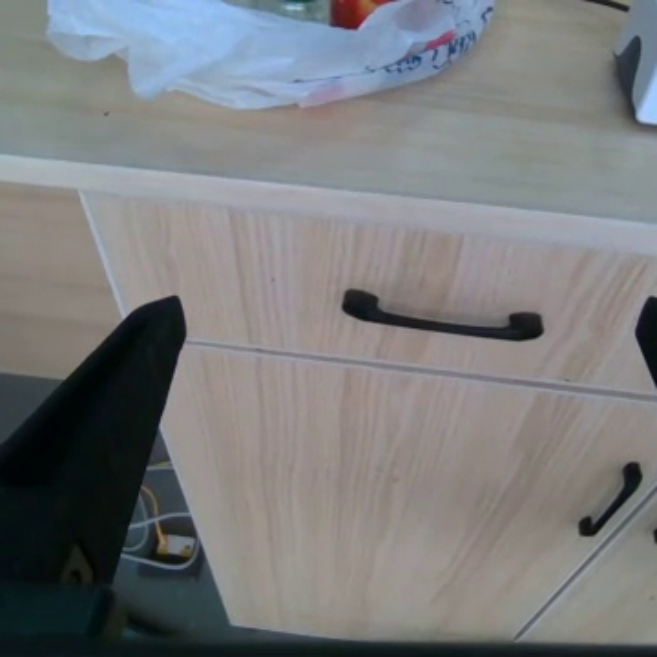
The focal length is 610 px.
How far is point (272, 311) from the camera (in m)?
0.390
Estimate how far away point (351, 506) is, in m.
0.594
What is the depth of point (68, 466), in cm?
8.4
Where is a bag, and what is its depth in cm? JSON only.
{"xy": [256, 61], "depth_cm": 33.1}
